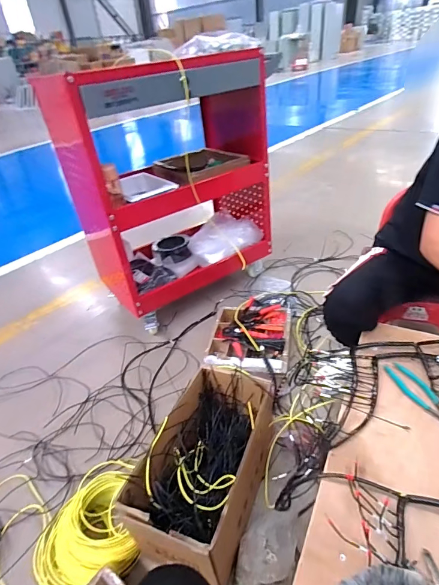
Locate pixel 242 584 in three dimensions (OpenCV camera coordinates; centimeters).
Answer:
(4.9, 61.4, 75.5)

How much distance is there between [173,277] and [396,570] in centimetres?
118.0

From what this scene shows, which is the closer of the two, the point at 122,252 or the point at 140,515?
the point at 140,515

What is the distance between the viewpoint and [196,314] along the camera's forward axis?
155.9 centimetres

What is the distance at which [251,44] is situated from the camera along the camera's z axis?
121.4cm

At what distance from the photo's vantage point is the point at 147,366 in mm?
1296

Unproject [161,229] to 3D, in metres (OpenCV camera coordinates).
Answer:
(-0.352, -0.381, 2.161)

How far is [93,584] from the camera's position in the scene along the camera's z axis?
710mm

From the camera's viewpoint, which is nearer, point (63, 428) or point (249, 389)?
point (249, 389)

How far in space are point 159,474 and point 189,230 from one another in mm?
1247

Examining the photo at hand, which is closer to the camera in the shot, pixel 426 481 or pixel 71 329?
pixel 426 481

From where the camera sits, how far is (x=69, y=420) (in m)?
1.148

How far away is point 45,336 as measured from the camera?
59.72 inches

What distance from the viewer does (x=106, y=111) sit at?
1.011 metres

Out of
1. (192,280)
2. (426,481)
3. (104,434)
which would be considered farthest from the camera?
(192,280)

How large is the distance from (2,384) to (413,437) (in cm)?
130.9

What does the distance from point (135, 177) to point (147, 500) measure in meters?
1.115

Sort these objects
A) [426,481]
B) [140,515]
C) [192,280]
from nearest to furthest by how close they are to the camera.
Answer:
[426,481] < [140,515] < [192,280]

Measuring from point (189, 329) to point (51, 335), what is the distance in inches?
23.59

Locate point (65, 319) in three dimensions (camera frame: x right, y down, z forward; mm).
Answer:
(-696, 121, 1621)

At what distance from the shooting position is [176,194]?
50.24 inches

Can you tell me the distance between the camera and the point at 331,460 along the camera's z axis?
0.670 metres

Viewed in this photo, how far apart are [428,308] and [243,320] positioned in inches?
23.67
